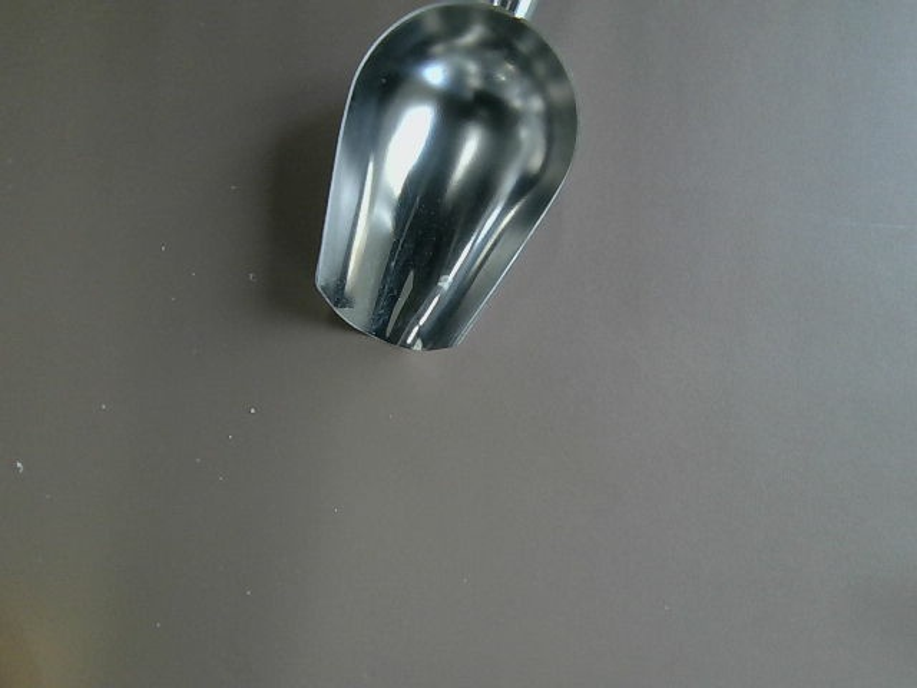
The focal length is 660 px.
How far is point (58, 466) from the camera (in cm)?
31.5
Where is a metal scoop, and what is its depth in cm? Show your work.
Pixel: (456, 142)
Edges: (339, 143), (555, 194)
Apparent size = sqrt((555 - 339)^2 + (194 - 143)^2) = 222 px
True size: about 9.5 cm
Distance = focal length * true size / apparent size = 660 * 9.5 / 222 = 28.2 cm
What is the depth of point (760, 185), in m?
0.32
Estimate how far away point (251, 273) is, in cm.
31.6
